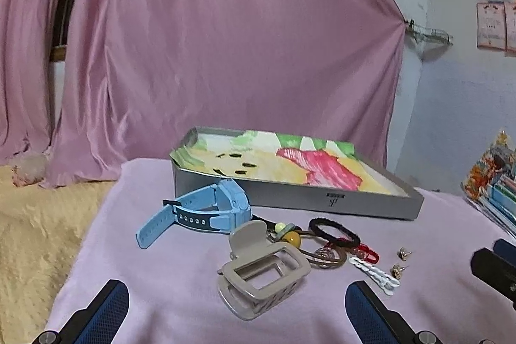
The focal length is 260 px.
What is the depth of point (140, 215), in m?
0.25
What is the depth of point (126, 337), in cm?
13.2
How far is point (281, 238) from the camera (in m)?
0.23
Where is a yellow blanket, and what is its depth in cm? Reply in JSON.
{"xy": [21, 230], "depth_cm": 54.8}
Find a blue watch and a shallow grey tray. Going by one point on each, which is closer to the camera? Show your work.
Blue watch: at (193, 212), depth ≈ 22.6 cm
Shallow grey tray: at (405, 205), depth ≈ 30.2 cm
Compare the depths: 22.6 < 30.2
Closer to the camera: blue watch
